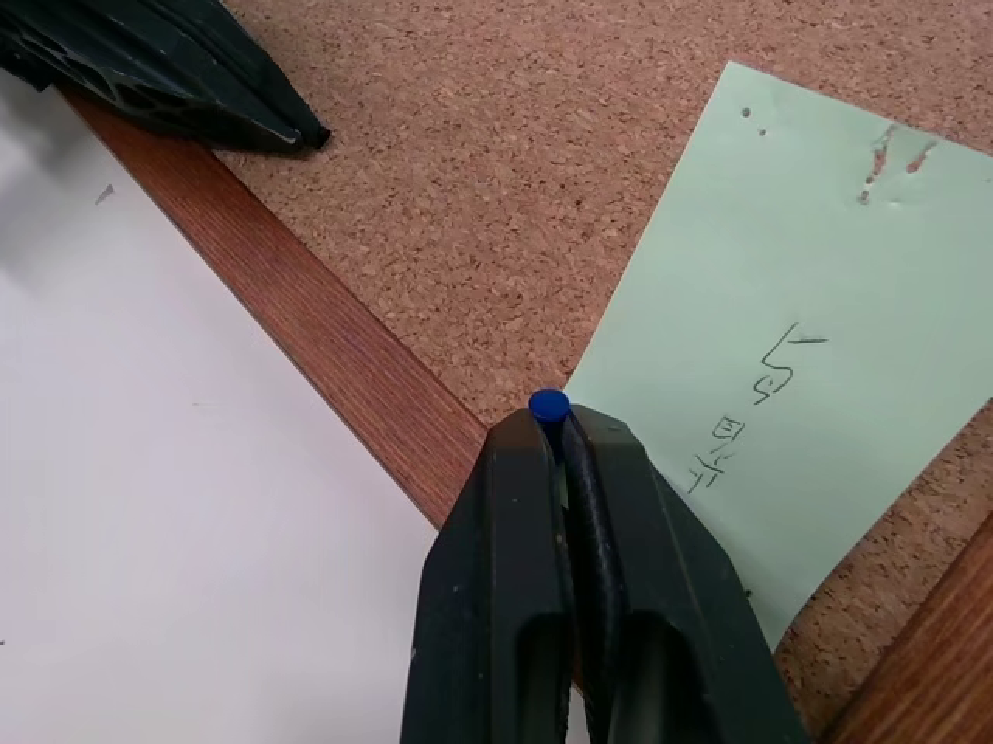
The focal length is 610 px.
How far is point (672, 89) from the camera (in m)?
0.146
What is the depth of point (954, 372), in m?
0.089
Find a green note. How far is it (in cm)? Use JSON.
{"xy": [792, 347], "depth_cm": 9.8}
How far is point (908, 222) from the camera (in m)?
0.090
